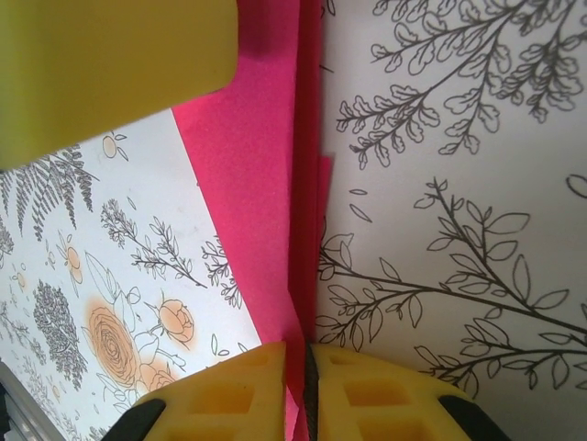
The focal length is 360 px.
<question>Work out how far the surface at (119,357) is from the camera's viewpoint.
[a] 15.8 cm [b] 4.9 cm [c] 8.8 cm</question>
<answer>[a] 15.8 cm</answer>
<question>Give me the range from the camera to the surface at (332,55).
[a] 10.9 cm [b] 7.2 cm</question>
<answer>[b] 7.2 cm</answer>
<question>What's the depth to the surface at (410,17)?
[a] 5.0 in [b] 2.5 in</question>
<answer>[b] 2.5 in</answer>
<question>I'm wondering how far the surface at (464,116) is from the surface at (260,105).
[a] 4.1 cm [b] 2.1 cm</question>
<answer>[a] 4.1 cm</answer>
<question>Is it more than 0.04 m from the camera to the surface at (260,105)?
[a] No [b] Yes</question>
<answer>[b] Yes</answer>
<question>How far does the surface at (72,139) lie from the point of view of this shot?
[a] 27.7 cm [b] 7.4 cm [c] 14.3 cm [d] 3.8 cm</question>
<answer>[d] 3.8 cm</answer>
